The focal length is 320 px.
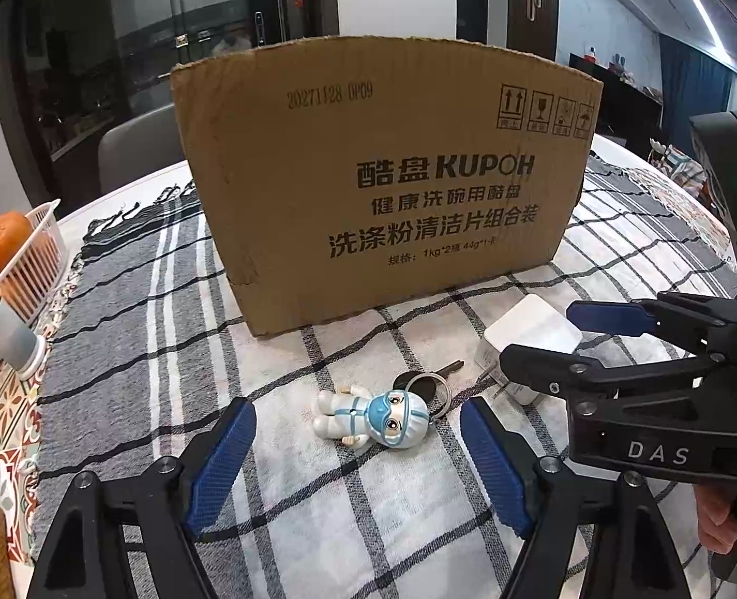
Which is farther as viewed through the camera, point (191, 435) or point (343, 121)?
point (191, 435)

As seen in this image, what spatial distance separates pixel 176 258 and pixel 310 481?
225 millimetres

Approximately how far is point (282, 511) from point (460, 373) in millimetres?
117

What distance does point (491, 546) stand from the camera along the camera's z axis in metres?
0.101

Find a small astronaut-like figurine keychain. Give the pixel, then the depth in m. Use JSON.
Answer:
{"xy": [367, 421], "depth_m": 0.129}

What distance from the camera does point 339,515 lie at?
11.6 cm

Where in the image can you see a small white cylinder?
(8, 330)

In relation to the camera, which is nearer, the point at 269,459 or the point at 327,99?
the point at 327,99

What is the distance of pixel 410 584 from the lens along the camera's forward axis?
0.092 m

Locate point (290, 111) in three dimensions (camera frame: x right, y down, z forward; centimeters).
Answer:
(-2.8, -7.1, 10.2)

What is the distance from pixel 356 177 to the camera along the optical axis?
131mm

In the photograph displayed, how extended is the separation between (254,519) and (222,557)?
2.6cm

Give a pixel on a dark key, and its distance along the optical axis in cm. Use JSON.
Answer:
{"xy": [424, 385], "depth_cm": 15.9}

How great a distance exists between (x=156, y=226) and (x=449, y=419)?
1.140ft

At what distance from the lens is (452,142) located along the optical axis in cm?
13.1

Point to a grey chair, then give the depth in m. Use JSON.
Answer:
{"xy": [139, 147], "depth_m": 0.427}

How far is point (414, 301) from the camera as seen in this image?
0.668ft

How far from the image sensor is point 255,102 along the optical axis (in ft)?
0.311

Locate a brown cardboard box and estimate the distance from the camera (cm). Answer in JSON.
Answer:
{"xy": [388, 198], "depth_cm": 14.4}

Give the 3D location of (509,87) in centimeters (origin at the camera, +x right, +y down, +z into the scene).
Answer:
(6.7, -10.1, 11.5)

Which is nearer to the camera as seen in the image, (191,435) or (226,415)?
(226,415)

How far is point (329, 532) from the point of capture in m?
0.110
